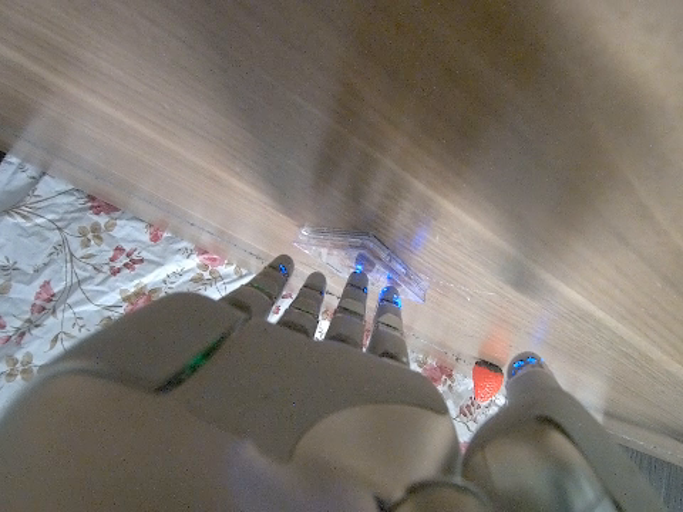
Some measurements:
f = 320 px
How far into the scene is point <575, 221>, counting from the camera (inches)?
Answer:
3.7 in, roughly.
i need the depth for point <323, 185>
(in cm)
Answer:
It's 15.3 cm away.
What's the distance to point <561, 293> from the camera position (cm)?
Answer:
The camera is 14.1 cm from point <561, 293>.
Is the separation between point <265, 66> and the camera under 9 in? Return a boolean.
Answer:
true
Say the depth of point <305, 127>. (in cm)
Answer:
It's 11.7 cm away.
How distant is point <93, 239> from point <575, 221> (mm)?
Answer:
Roughly 773 mm in a straight line.
